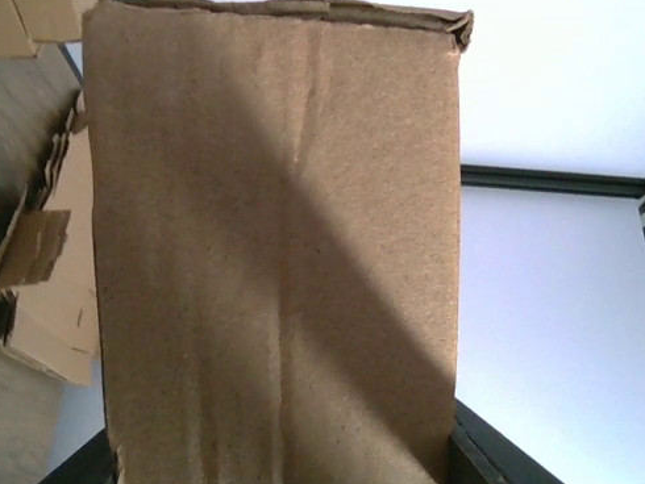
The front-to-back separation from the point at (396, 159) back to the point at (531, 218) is 85.9 centimetres.
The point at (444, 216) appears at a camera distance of 7.4 centimetres.
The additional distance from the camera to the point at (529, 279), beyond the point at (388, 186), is 81.6 centimetres.
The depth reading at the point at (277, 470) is 7.5 centimetres.
